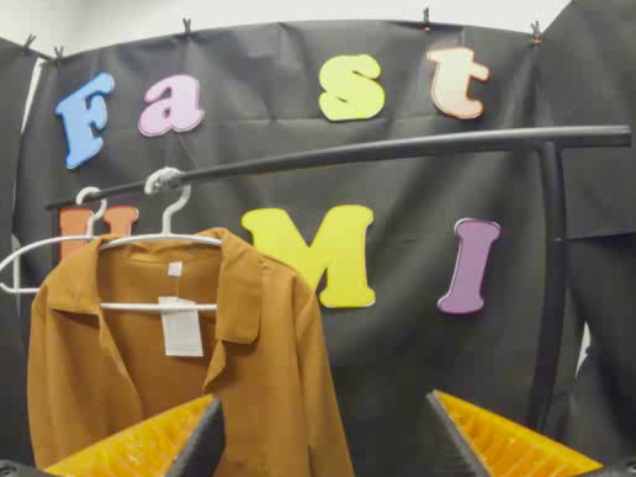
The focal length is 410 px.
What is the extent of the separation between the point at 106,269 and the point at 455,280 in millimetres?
876

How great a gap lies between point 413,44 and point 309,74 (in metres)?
0.370

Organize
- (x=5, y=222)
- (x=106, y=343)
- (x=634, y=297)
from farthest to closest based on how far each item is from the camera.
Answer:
(x=5, y=222) > (x=634, y=297) > (x=106, y=343)

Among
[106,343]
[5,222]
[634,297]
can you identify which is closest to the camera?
[106,343]

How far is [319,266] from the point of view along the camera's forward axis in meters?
1.049

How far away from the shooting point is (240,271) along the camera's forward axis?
47.7 centimetres

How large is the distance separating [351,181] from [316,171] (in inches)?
4.12

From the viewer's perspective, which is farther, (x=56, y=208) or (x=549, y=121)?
(x=549, y=121)

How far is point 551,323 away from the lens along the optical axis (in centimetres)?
26.8

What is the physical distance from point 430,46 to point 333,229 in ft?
2.557

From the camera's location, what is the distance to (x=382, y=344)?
3.398ft

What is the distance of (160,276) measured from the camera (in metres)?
0.489

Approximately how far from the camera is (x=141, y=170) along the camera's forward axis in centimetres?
110.9

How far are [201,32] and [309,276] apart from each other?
1011mm

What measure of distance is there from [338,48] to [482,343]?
1119mm

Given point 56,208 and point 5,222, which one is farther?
point 5,222

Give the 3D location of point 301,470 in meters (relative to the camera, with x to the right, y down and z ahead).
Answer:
(-0.022, 0.343, 0.436)

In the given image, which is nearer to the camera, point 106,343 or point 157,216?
point 106,343

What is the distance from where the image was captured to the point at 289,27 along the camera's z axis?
1156 mm

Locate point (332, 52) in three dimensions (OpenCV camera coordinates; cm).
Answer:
(4.5, -67.8, 114.5)

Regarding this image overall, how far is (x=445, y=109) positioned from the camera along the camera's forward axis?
110.2 cm

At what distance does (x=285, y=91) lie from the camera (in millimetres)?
1136

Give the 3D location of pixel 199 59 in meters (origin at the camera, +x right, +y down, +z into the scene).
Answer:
(-0.394, -0.675, 1.153)
